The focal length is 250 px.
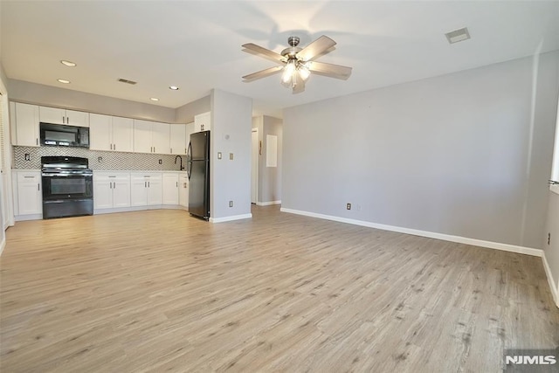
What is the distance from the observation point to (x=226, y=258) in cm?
303

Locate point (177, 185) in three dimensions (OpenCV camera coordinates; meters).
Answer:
(-2.65, -0.02, 6.62)

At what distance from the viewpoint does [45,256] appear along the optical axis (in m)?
2.98

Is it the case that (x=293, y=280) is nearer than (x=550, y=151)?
Yes

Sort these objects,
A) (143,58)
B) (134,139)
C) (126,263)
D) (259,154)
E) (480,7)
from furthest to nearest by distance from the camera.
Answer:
(259,154) > (134,139) > (143,58) > (126,263) > (480,7)

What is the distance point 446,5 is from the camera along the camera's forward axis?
2.28 m

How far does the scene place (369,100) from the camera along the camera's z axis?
479cm

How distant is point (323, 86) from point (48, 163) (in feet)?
18.2

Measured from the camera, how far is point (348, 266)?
111 inches

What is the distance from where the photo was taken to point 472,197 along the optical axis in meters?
3.72

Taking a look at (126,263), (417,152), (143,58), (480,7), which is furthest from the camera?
(417,152)

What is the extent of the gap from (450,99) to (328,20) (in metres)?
2.52

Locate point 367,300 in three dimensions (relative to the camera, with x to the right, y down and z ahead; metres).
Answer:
(0.73, 0.94, 2.11)

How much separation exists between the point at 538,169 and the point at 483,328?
8.81ft

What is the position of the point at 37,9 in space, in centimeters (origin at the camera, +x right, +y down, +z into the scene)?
(-233, -171, 245)

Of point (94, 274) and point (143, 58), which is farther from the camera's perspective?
point (143, 58)

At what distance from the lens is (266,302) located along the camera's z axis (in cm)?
203

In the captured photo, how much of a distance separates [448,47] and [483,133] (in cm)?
138

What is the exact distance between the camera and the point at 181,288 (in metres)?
2.25

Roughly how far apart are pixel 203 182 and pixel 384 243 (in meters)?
3.49

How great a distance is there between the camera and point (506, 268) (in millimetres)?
2848

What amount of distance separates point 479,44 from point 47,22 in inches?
189

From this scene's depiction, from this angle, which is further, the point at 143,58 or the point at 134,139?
the point at 134,139
